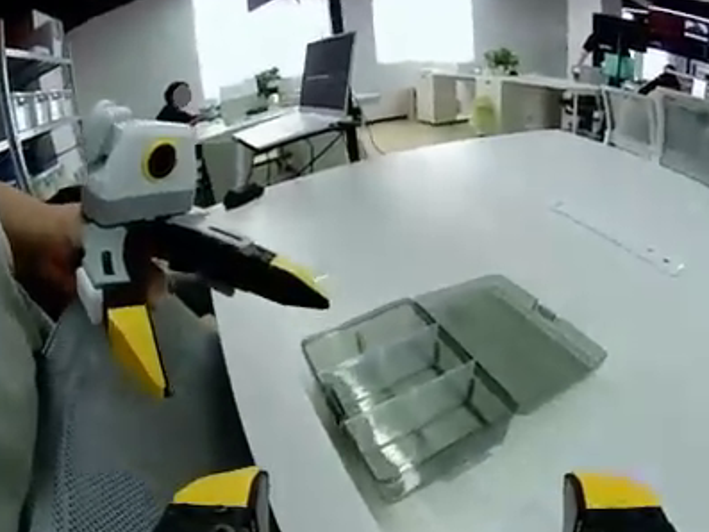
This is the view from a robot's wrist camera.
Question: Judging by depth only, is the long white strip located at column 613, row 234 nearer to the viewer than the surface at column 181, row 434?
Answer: No.

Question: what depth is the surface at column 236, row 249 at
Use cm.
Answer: 24.6

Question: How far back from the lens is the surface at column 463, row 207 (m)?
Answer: 0.642

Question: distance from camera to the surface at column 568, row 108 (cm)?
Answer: 353.3

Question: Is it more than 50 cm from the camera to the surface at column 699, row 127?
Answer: Yes.

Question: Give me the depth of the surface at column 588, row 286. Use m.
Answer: 0.408

